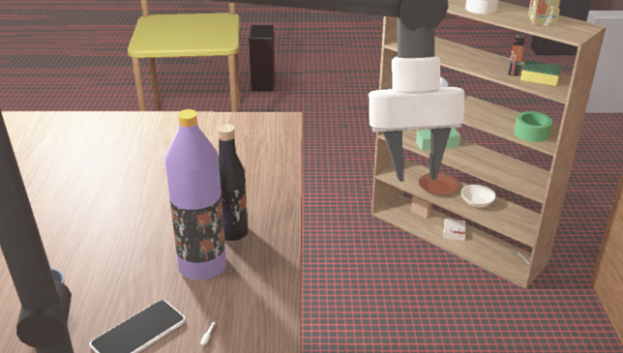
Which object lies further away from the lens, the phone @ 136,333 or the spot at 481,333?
spot at 481,333
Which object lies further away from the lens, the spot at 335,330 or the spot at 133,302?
spot at 335,330
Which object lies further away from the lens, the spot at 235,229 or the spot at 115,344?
spot at 235,229
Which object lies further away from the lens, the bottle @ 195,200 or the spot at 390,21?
spot at 390,21
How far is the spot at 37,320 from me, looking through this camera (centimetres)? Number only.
87.4
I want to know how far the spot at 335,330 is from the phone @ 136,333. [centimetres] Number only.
105.6
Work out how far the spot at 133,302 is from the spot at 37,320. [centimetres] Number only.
31.8
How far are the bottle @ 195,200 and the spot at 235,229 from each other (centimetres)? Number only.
19.1
